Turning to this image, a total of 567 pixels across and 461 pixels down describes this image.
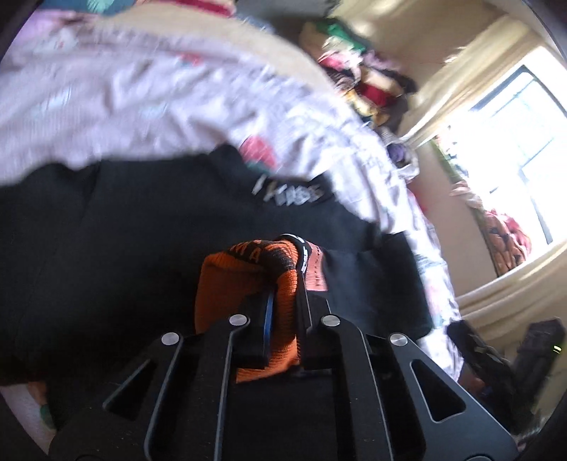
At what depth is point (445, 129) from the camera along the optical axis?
1427 mm

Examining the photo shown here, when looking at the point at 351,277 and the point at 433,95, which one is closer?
the point at 351,277

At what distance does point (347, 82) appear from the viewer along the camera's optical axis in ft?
4.03

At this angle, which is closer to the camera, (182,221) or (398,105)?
(182,221)

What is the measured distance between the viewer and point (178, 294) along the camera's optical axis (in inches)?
4.72

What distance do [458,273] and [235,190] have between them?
1737 mm

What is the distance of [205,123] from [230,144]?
0.06 metres

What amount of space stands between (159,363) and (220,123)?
0.868 feet

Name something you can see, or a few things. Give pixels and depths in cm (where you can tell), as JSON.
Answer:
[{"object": "orange cuff", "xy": [241, 280], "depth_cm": 11.9}, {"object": "bright window", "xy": [514, 142]}]

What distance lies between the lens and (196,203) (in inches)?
6.44

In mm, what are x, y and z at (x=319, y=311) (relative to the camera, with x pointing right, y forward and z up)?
(16, 87, -36)

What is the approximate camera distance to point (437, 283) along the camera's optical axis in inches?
16.21

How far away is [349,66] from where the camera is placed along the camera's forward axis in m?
1.17

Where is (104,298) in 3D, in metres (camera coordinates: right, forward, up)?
(-0.102, 0.088, -0.041)

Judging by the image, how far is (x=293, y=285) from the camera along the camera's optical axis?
10.4cm

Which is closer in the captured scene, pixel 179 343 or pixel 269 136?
pixel 179 343

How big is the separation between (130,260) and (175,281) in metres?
0.03

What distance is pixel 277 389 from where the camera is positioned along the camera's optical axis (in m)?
0.13
